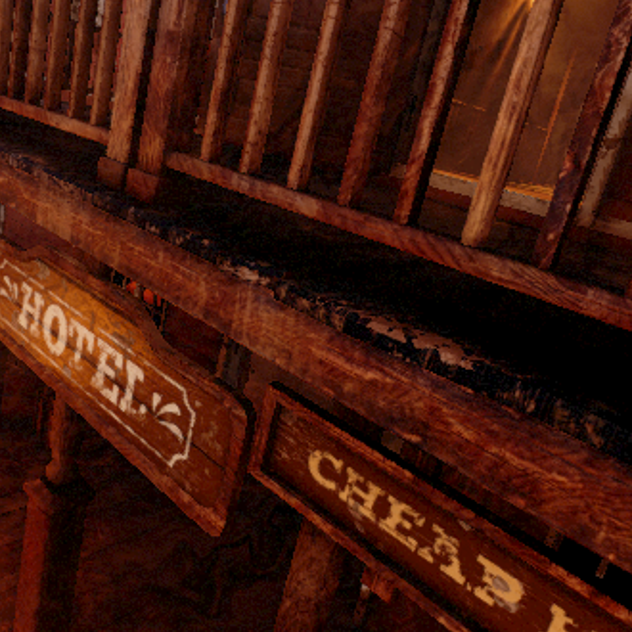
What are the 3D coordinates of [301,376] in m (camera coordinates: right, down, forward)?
(-0.05, 0.17, 1.74)

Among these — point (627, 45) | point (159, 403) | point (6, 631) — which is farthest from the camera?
point (6, 631)

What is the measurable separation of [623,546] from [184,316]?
622cm

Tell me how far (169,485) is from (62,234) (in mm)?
1138

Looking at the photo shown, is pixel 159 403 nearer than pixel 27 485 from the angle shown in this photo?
Yes

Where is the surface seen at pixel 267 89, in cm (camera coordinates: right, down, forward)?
(-17, -74, 195)

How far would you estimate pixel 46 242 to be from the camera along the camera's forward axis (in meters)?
9.00

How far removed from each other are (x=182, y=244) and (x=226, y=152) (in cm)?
356

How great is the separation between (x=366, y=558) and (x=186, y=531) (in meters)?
5.14

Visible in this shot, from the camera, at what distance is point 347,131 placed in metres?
5.02

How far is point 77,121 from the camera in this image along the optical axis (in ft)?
8.53

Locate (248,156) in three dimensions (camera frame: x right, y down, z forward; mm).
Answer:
(-235, -535, 2007)

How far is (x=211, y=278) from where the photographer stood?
6.37 ft

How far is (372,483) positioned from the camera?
67.1 inches

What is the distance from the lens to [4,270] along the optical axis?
2.89 metres

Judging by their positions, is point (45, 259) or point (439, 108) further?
point (45, 259)

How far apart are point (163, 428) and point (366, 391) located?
918 millimetres

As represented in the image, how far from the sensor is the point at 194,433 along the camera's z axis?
209 cm

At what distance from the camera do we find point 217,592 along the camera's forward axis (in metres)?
5.75

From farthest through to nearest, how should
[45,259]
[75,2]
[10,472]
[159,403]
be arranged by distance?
[75,2]
[10,472]
[45,259]
[159,403]

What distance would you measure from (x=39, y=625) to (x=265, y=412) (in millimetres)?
3405

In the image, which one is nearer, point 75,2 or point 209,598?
point 209,598

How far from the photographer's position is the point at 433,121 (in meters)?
1.60
